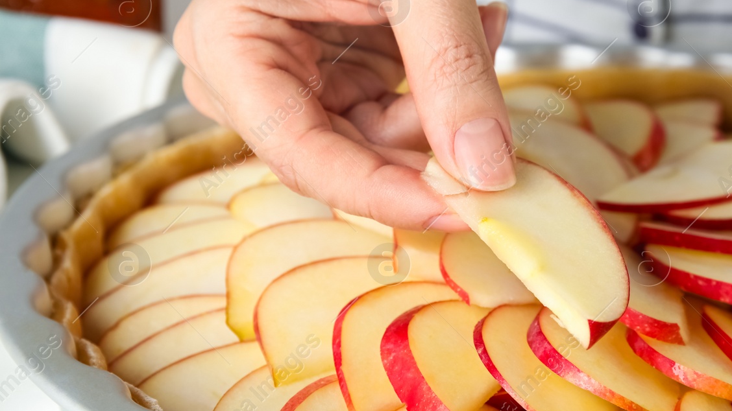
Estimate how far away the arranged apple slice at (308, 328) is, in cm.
48.5
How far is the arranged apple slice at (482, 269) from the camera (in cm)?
48.5
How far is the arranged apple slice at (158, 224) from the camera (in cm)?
54.1
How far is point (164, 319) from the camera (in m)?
0.50
